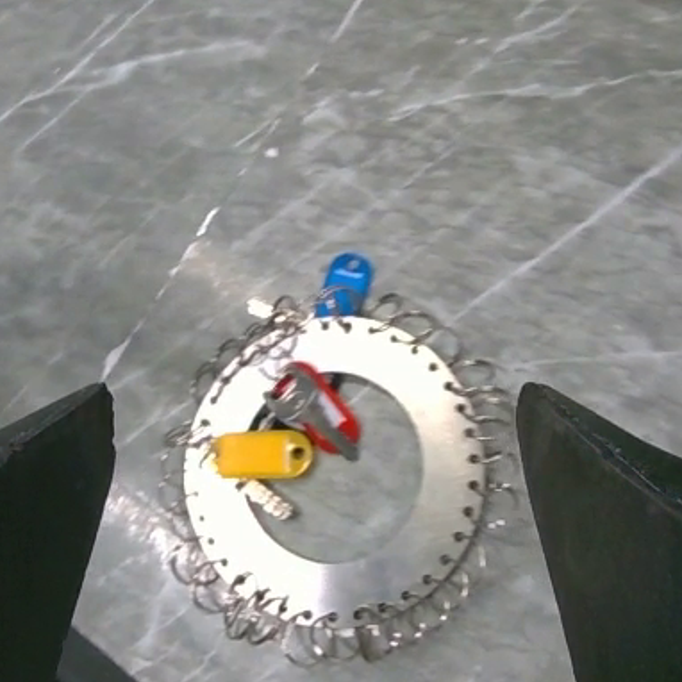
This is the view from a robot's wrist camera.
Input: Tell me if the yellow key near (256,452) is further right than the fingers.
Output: No.
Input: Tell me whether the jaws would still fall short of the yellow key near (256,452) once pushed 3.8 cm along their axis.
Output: Yes.
